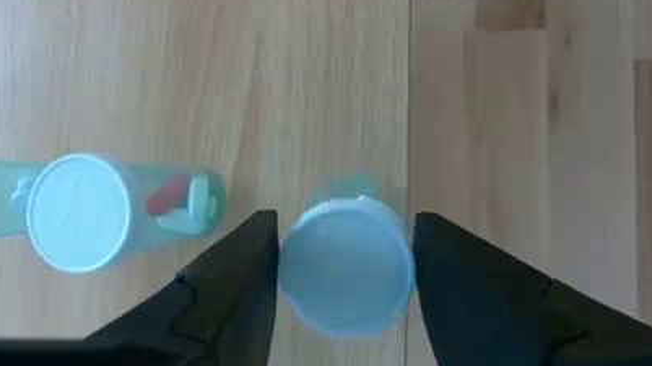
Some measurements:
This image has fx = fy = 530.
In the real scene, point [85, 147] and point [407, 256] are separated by 0.13 metres, point to point.
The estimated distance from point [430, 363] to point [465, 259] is 0.24 metres.
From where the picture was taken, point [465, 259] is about 0.08 metres away.
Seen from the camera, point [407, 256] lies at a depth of 0.10 metres.
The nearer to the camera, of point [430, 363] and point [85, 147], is point [85, 147].
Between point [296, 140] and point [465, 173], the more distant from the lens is point [465, 173].
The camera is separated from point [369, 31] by 0.16 metres.
